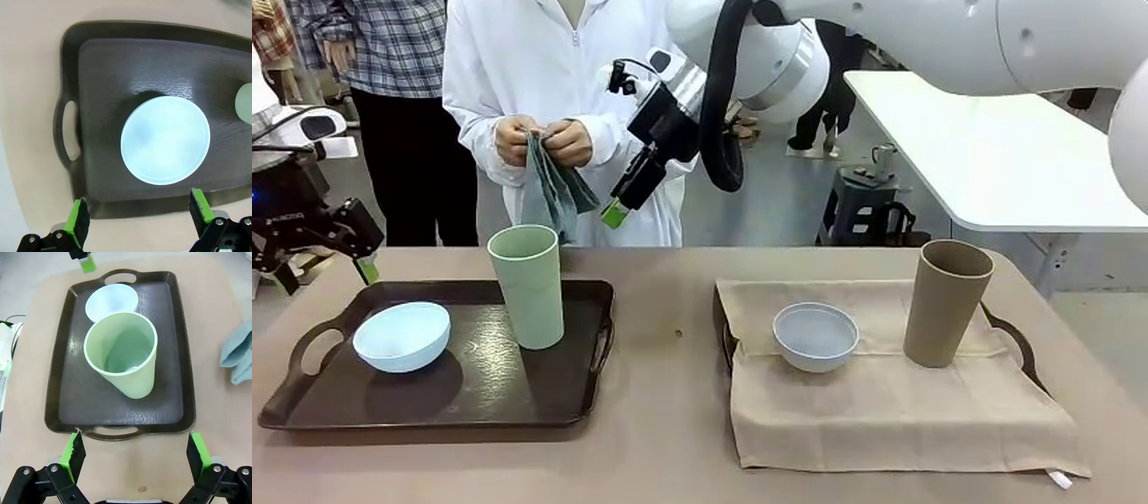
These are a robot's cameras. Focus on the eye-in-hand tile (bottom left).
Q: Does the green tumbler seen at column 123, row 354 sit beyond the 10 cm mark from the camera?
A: yes
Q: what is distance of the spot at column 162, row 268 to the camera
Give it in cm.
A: approx. 46.8 cm
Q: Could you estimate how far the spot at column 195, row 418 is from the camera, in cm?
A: approx. 29.9 cm
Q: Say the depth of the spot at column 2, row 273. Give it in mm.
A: approx. 2388 mm
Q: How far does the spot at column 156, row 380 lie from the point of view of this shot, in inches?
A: approx. 13.9 in
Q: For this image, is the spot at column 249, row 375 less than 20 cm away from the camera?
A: no
